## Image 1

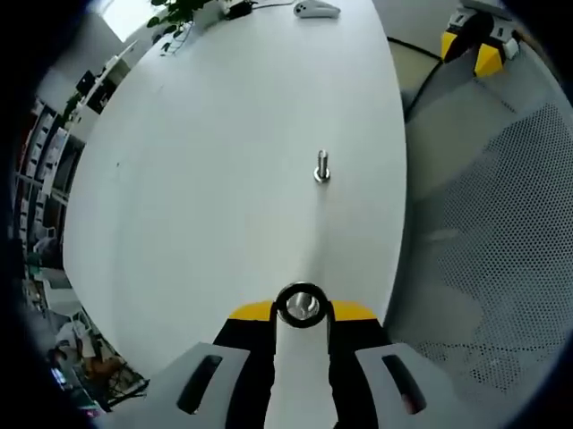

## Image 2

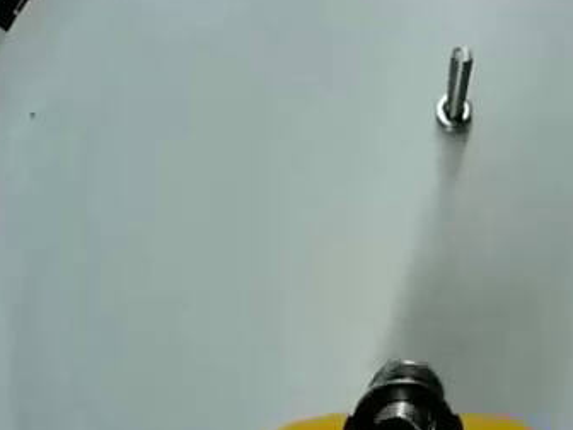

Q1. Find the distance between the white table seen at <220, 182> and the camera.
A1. 22.7 centimeters.

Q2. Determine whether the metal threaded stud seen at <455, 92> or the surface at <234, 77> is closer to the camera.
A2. The metal threaded stud seen at <455, 92>.

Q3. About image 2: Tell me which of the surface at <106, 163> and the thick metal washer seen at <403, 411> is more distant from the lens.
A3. The surface at <106, 163>.

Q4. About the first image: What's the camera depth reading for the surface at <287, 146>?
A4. 24.5 centimeters.

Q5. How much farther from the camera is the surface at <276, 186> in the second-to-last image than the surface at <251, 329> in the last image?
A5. 3.9 centimeters.

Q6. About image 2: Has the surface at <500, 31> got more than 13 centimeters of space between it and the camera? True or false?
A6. True.

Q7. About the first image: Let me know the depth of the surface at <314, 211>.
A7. 22.8 centimeters.

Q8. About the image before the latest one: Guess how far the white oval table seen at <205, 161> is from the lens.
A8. 25.6 centimeters.

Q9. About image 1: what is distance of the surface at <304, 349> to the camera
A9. 20.1 centimeters.

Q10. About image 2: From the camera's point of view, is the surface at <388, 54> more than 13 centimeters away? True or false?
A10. True.

